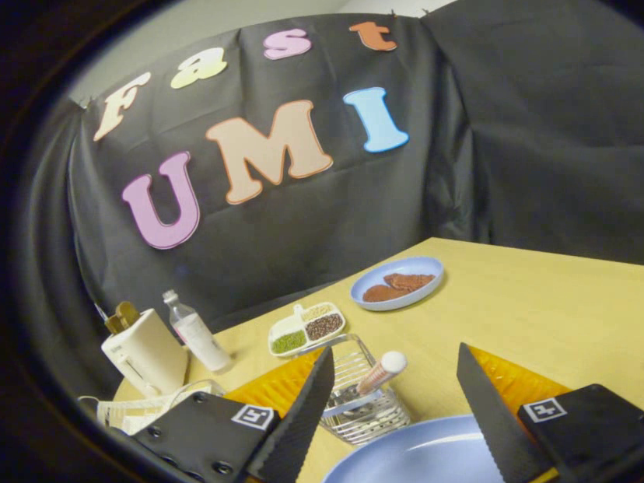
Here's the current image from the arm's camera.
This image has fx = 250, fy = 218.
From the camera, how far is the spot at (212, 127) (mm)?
716
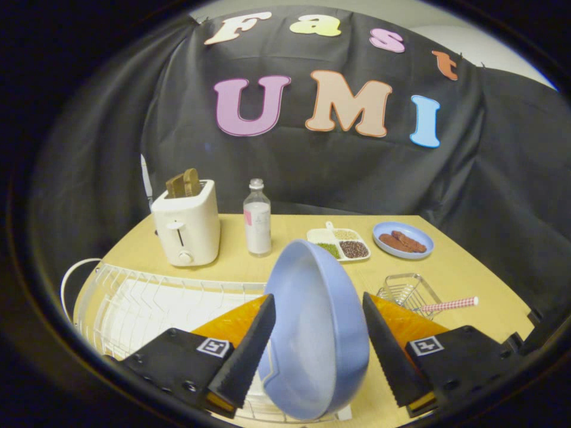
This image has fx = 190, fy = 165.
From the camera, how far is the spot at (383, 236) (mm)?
540
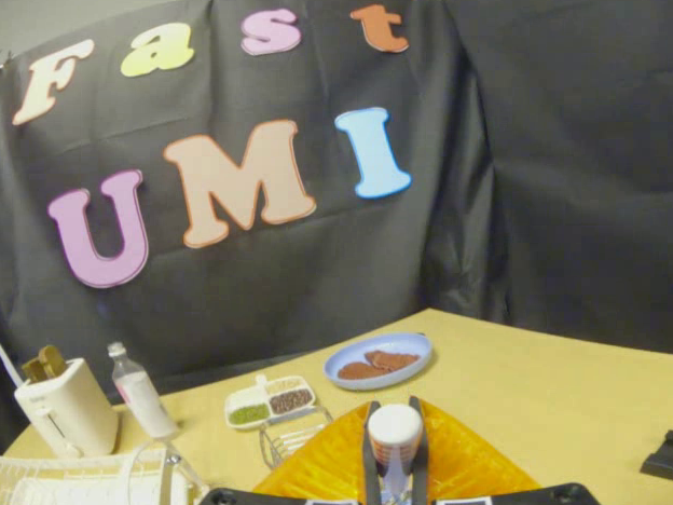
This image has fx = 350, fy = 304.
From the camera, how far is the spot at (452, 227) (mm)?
1021
